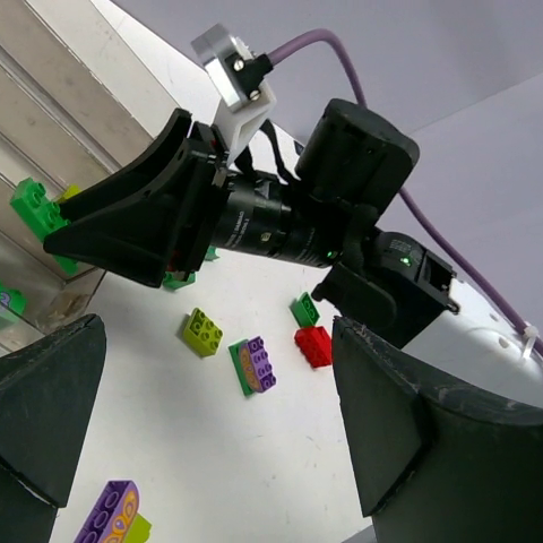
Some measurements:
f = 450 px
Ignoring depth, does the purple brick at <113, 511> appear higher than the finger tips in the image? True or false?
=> false
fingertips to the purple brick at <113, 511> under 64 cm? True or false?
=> true
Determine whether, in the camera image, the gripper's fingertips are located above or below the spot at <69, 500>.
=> above
